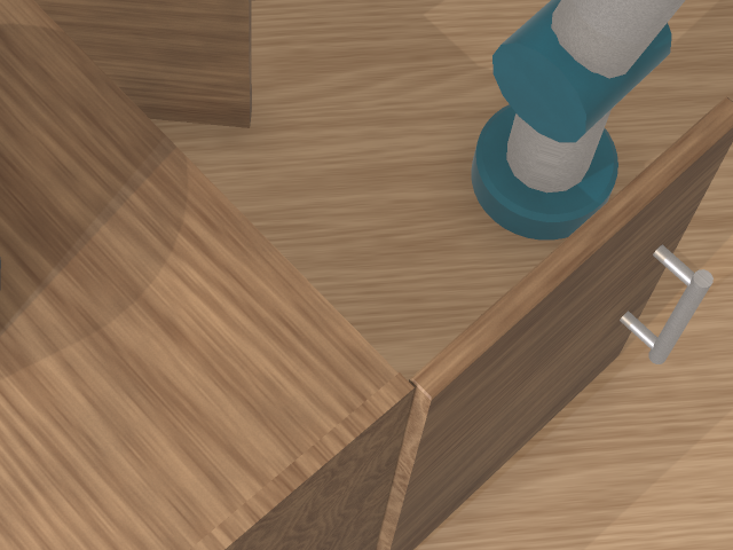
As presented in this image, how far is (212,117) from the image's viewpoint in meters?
1.11

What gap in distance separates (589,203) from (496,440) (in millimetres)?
219

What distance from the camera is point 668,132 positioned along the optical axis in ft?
3.77

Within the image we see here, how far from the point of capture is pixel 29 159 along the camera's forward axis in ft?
2.46

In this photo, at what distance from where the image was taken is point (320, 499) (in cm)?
73.7

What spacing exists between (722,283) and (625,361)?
0.09 meters

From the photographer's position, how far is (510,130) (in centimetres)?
110.0

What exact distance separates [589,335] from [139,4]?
1.150 feet

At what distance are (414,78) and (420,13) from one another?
5.8 cm

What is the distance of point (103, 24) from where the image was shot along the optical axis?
3.350 ft

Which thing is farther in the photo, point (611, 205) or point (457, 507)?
point (457, 507)

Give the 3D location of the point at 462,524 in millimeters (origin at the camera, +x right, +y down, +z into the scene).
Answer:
(61, 159, 1012)

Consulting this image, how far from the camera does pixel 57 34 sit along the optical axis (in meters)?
0.78

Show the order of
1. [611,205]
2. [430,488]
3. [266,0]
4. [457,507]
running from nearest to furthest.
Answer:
[611,205]
[430,488]
[457,507]
[266,0]

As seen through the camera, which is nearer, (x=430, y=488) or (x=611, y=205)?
(x=611, y=205)

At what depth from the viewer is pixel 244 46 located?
1.03 metres

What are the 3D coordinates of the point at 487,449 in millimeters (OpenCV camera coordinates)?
(71, 103, 933)

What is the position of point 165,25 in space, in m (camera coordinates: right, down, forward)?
(-0.129, -0.160, 1.017)

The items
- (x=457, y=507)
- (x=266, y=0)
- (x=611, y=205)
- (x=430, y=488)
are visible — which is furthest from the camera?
(x=266, y=0)

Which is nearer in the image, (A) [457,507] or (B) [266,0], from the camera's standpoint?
(A) [457,507]

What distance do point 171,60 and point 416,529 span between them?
0.35 m

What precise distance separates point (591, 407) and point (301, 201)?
245mm

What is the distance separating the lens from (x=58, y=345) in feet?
2.33
